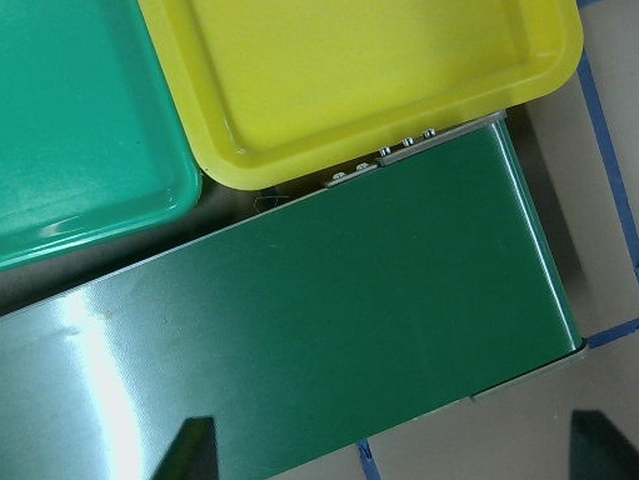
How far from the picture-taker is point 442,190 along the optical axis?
0.34m

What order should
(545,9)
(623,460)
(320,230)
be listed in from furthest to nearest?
1. (545,9)
2. (320,230)
3. (623,460)

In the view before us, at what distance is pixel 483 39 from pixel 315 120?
12.8 cm

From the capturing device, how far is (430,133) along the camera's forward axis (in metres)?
0.34

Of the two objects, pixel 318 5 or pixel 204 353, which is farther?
pixel 318 5

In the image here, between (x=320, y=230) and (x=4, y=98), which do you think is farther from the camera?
(x=4, y=98)

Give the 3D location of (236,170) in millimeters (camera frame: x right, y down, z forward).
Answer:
(-52, -44, 370)

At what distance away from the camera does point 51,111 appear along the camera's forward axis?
38.9 cm

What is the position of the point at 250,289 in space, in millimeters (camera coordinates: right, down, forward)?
(-40, 29, 343)

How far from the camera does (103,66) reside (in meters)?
0.39

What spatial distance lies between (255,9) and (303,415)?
0.859ft

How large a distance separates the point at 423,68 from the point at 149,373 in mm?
263

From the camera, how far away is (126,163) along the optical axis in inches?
15.56

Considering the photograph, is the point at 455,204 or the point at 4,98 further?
the point at 4,98

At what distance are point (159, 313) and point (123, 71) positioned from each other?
6.42 inches

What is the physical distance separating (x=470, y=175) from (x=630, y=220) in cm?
16.1

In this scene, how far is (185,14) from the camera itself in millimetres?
373

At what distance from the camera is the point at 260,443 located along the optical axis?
0.35 m

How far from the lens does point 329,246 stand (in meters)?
0.34

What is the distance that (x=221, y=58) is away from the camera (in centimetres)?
38.6

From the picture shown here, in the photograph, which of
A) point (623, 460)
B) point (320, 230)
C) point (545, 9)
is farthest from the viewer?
point (545, 9)

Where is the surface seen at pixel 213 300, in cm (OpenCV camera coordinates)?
(-6.2, 3.5, 34.3)

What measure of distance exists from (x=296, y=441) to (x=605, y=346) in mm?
243
